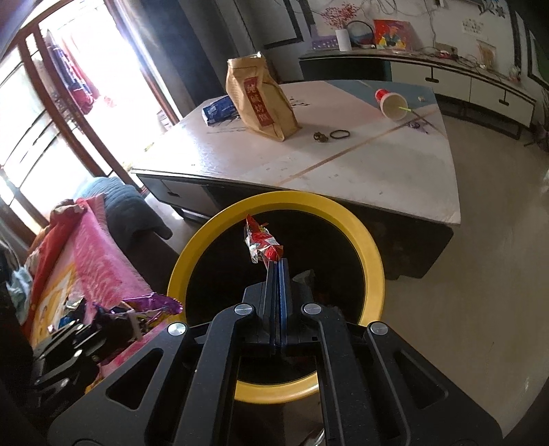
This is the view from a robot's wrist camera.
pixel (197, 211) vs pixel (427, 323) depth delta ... 17.2 inches
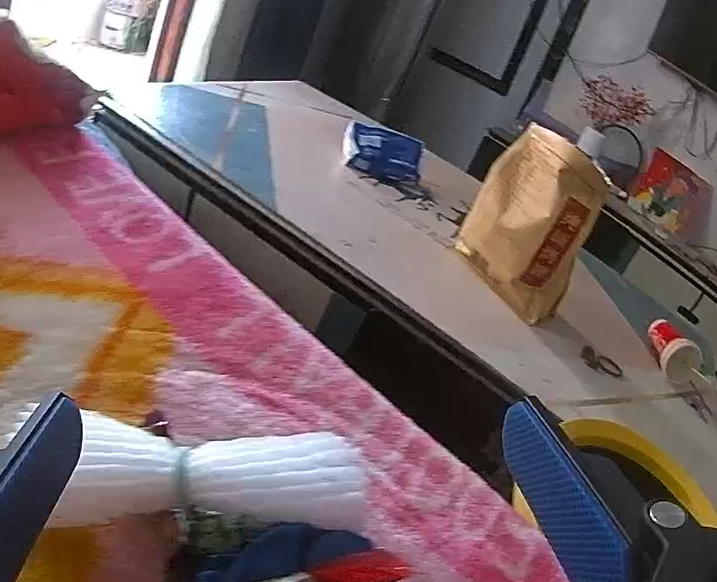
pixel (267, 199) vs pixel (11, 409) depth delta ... 22.3 inches
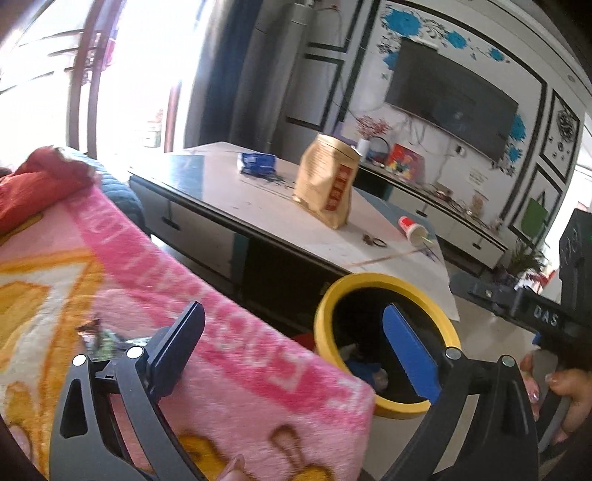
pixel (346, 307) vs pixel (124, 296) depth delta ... 8.6 inches
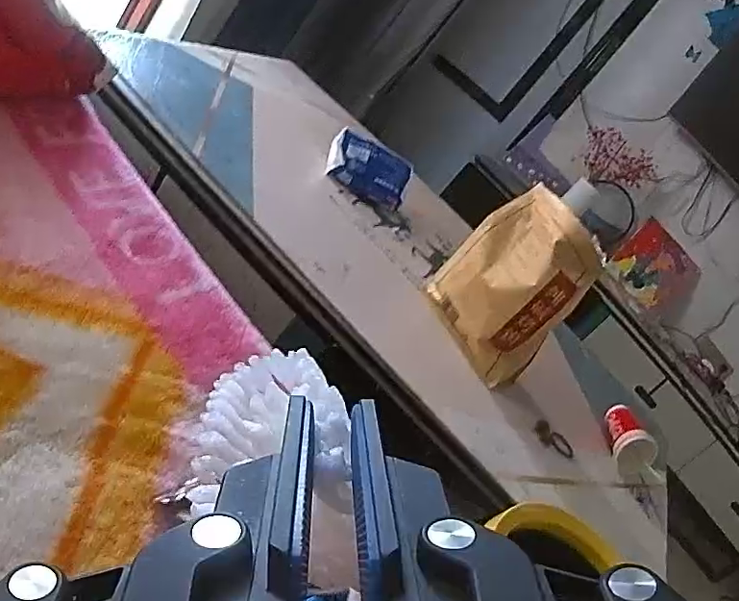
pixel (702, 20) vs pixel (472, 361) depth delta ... 40.0 inches
